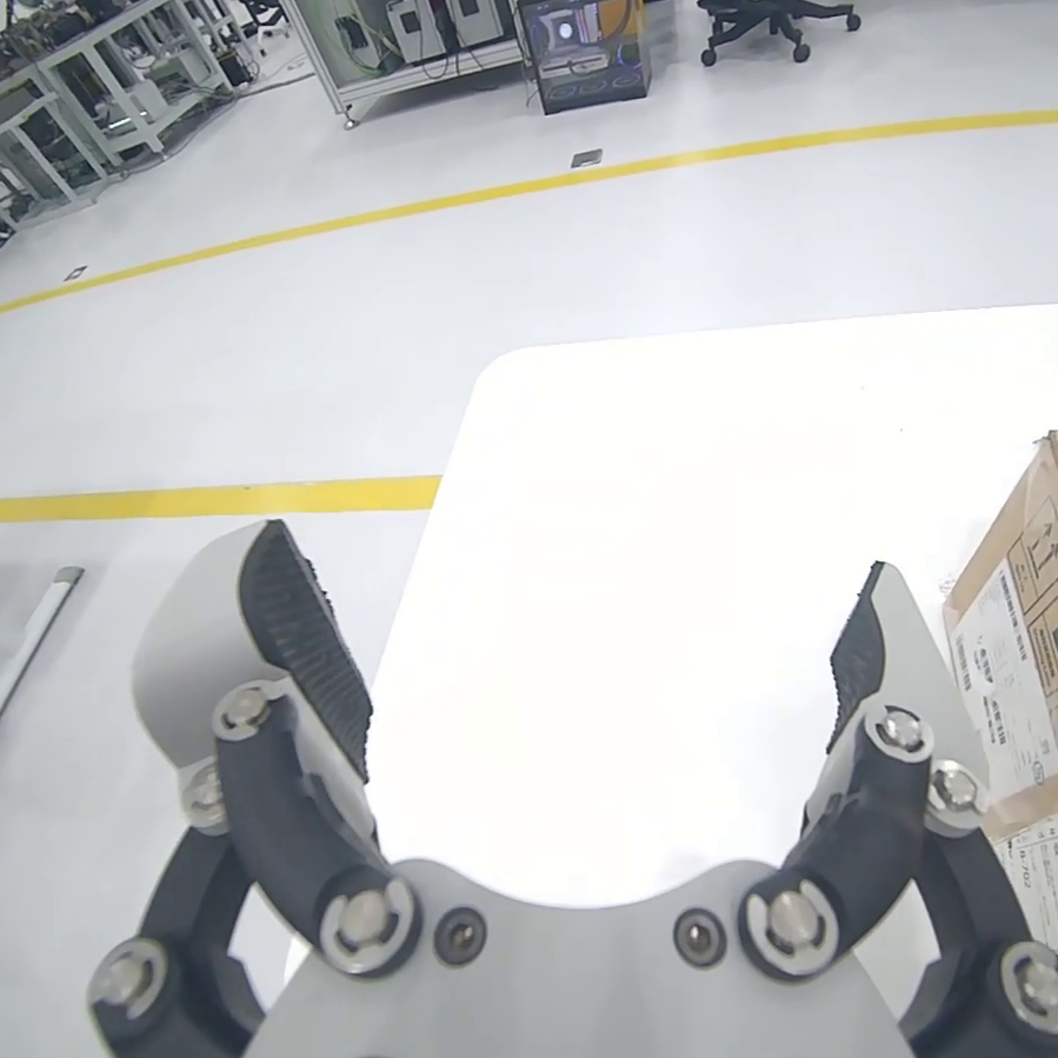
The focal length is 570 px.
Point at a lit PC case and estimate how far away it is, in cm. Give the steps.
Position in the image: (584, 46)
Edge pixels: (528, 47), (645, 26)
Size in the image = sqrt((645 - 528)^2 + (47 - 26)^2) = 119 px
Physical size ≈ 49.5 cm
Depth = focal length * physical size / size in the image = 570 * 49.5 / 119 = 237.1 cm
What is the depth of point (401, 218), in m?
2.184
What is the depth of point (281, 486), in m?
1.486
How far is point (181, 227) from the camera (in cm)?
269.5
